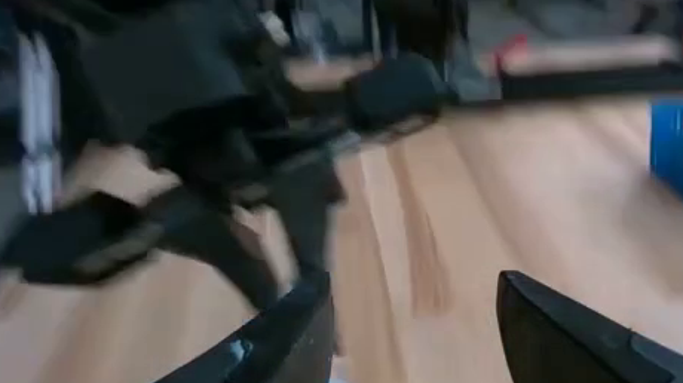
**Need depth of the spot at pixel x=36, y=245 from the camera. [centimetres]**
Estimated at 20.0 cm.

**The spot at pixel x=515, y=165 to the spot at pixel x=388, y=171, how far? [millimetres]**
That's roughly 119 mm.

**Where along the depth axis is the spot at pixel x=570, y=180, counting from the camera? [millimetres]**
Somewhere near 414 mm.

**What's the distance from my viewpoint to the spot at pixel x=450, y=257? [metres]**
Somewhere near 0.343 m.

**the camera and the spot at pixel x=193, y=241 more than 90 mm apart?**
yes

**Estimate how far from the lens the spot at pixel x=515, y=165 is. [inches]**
Roughly 17.4 in from the viewpoint.

